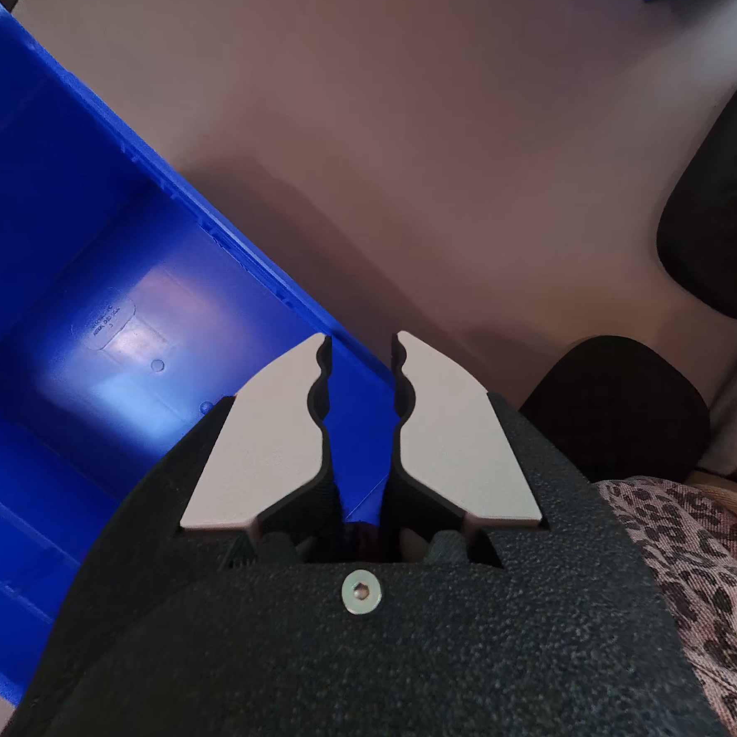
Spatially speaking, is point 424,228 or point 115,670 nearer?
point 115,670

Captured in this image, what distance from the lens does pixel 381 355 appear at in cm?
24.5

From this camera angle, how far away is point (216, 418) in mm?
87

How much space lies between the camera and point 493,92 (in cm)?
23.2

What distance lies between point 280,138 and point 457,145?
0.124 metres

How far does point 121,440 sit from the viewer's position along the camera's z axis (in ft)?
0.727

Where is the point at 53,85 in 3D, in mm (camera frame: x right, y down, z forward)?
(-128, -116, 131)

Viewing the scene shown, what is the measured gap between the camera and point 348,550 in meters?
0.226

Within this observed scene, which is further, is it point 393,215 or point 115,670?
point 393,215

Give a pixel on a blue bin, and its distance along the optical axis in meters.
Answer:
[93,262], 0.207 meters

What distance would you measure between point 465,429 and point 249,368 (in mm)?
176

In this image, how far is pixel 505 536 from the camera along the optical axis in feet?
0.203

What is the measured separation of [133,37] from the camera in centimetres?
21.0

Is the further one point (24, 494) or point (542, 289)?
point (542, 289)

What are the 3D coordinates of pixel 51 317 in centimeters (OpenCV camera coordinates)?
(-20.1, -3.3, 20.8)

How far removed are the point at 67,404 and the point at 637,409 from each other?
1.285 ft

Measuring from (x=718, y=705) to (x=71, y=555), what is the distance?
0.321 meters

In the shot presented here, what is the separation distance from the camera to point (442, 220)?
0.239 metres
